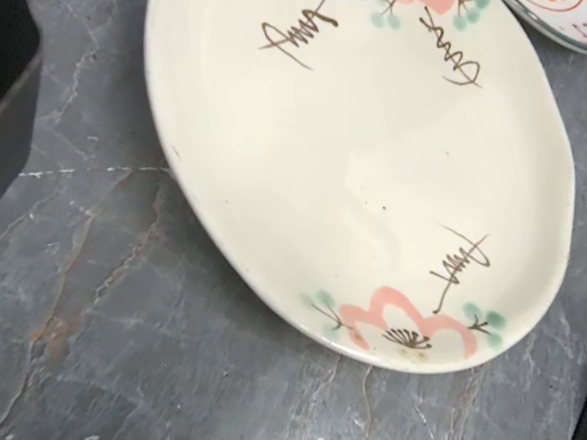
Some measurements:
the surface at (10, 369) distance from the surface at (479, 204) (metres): 0.187
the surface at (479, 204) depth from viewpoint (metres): 0.246
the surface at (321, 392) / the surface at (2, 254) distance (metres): 0.105
